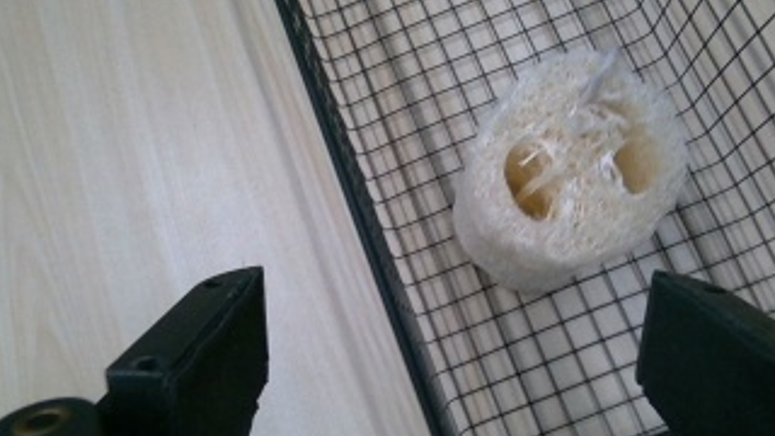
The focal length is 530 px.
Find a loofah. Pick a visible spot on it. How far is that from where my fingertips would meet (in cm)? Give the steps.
Where the fingertips would meet: pixel (442, 289), depth ≈ 11.2 cm
Loofah: pixel (572, 170), depth ≈ 15.5 cm
Ahead = object depth - fingertip depth = 15.5 - 11.2 = 4.3 cm
Right of the fingertips ≈ 4.2 cm
Down from the fingertips ≈ -3.2 cm
Straight-line distance = √(ahead² + right² + down²) = √(4.3² + 4.2² + (-3.2)²) = 6.8 cm
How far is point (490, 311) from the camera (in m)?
0.23
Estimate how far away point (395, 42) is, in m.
0.25
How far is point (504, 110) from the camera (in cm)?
15.4
